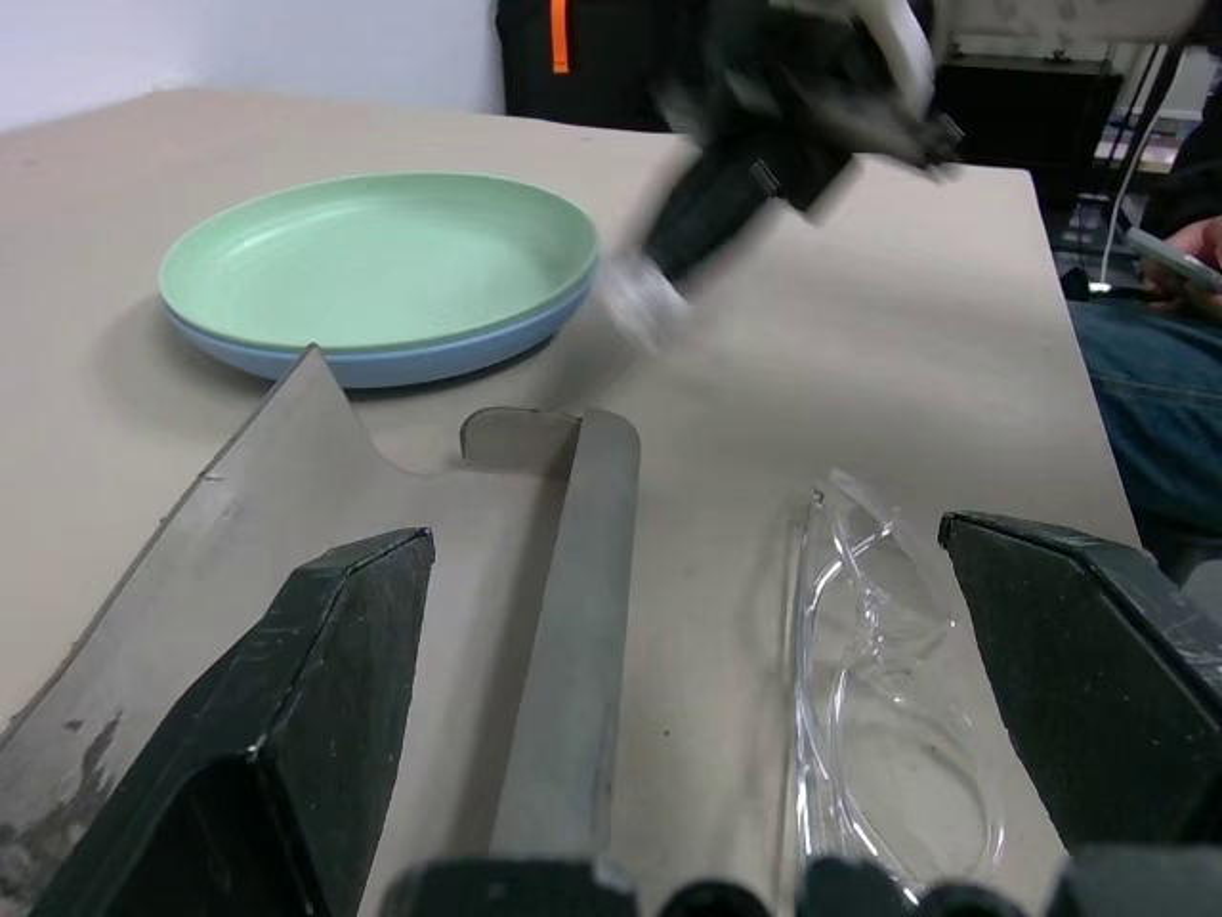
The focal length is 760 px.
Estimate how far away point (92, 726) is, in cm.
12.2
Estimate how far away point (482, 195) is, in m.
0.40
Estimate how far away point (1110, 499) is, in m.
0.23
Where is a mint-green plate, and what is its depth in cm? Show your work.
Pixel: (472, 272)
Endpoints: (160, 278), (596, 247)
Size in the image = sqrt((596 - 160)^2 + (278 - 247)^2) = 437 px
Real size: about 18.4 cm
Distance = focal length * real size / size in the image = 760 * 18.4 / 437 = 32.0 cm
